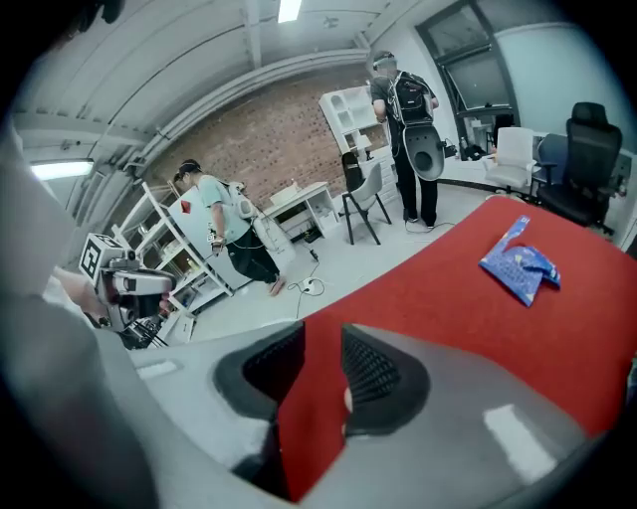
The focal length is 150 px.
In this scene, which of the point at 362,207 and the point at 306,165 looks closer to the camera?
the point at 362,207

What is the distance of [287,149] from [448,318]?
102.78 inches

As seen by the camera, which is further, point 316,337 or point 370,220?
point 370,220

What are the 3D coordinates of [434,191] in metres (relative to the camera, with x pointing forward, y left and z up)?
(1.230, -1.129, 0.586)

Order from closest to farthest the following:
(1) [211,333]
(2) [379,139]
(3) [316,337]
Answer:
1. (3) [316,337]
2. (1) [211,333]
3. (2) [379,139]

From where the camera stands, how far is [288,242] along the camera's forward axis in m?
2.11

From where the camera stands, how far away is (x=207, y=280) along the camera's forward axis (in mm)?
1909

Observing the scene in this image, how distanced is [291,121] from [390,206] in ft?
6.69

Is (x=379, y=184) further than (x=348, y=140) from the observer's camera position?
No

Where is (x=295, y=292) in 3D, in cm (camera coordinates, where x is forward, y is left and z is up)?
(153.9, 27.4, -45.3)

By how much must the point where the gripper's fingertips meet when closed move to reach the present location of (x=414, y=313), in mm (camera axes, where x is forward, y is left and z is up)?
(64, -130, -31)

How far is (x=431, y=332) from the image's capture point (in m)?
0.14

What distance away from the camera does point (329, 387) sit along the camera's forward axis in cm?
14.1

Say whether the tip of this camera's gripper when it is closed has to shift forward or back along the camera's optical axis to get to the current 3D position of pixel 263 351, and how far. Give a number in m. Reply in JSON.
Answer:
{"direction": "back", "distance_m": 0.042}

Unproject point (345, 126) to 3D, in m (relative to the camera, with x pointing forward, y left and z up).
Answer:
(1.859, -0.371, 1.850)

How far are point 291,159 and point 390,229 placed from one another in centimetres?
180.9

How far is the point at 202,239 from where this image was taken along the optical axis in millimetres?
1672

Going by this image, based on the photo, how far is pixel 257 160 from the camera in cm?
200.4

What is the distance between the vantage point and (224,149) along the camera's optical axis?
1.79 metres

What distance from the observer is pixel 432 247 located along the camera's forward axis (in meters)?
0.24

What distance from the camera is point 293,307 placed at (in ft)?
4.53

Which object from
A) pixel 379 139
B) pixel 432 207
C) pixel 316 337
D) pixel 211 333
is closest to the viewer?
pixel 316 337

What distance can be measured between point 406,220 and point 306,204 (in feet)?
4.62

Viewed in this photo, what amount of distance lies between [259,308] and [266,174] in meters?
1.94

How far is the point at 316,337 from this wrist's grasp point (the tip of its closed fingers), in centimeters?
12.7

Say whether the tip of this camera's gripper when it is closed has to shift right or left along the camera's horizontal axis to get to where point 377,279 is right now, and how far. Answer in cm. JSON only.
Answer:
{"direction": "right", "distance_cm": 10.3}

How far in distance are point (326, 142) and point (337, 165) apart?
1.379 ft
